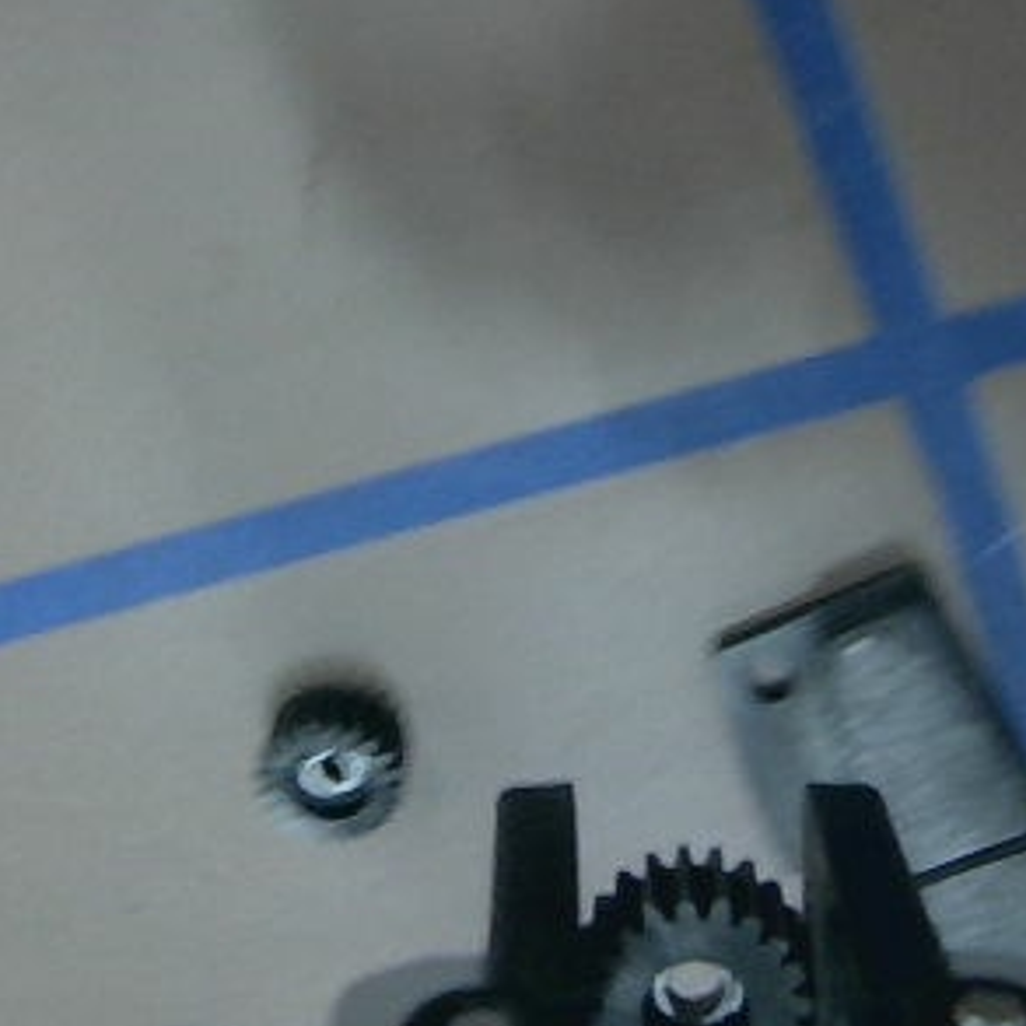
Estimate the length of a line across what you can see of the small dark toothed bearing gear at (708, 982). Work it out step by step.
Physical size ≈ 1.9 cm
Opposite edges: (603, 989), (803, 977)
Apparent size = sqrt((803 - 603)^2 + (989 - 977)^2) = 200 px
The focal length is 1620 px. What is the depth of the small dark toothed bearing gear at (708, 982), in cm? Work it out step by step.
Distance = focal length * physical size / apparent size = 1620 * 1.9 / 200 = 15.4 cm
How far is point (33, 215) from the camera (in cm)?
22.7
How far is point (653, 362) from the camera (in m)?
0.231
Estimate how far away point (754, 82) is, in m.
0.217
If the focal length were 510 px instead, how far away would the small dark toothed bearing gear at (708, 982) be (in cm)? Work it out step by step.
Distance = focal length * physical size / apparent size = 510 * 1.9 / 200 = 4.8 cm
